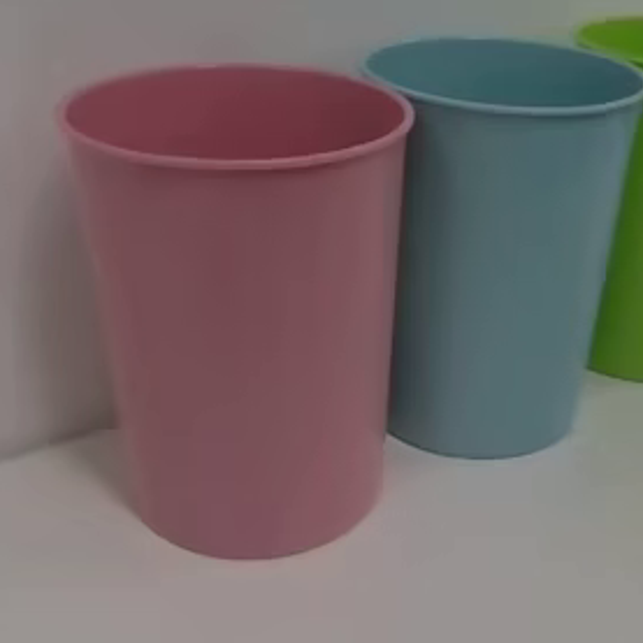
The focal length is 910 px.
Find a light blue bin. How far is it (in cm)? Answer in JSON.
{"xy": [511, 184], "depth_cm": 48.0}
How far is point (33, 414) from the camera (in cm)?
56.5
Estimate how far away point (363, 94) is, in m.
0.479
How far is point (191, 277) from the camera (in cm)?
40.4
